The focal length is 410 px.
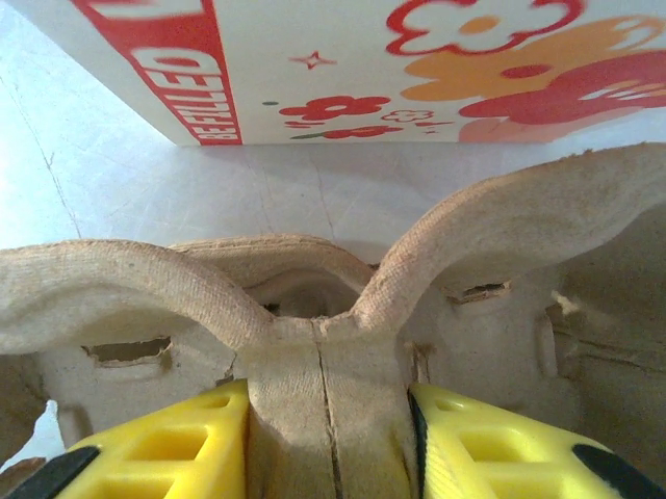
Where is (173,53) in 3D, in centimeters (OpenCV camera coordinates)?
(-3.0, -3.9, 7.9)

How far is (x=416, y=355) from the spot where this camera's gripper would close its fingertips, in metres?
0.03

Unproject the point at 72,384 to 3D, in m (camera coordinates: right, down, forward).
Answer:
(-0.065, 0.034, 0.103)

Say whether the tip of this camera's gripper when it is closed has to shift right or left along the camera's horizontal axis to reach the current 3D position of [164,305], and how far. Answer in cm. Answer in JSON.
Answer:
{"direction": "left", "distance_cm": 3.2}

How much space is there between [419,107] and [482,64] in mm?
42

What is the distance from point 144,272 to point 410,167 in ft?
0.60

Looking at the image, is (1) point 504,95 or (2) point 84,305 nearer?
(2) point 84,305

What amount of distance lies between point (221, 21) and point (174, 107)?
0.207 feet

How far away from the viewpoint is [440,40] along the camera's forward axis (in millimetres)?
78

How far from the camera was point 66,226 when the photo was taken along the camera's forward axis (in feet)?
0.64

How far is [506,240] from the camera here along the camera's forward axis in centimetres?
7.7

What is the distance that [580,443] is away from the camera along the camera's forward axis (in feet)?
0.21

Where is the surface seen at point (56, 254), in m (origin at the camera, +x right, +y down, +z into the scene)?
(-0.044, 0.001, 0.066)

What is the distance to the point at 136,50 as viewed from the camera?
0.255ft

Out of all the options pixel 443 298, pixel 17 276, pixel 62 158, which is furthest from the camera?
pixel 62 158

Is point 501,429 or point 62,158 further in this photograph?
point 62,158

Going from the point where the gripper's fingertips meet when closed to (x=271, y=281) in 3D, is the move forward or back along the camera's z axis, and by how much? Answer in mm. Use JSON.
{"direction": "forward", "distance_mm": 26}

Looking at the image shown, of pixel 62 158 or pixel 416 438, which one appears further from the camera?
pixel 62 158

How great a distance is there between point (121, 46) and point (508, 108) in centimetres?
12.2

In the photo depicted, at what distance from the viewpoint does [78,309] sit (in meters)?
0.07

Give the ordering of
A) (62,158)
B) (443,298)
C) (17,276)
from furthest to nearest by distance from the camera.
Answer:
(62,158) → (443,298) → (17,276)

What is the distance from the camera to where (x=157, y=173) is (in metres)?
0.20

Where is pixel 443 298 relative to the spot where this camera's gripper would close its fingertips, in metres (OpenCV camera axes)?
(0.030, -0.022, 0.018)

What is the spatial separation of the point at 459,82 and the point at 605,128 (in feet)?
0.63

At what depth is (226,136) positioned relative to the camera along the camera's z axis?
0.18m

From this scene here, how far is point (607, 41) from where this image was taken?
0.272 ft

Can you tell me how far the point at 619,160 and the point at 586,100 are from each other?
7.6 centimetres
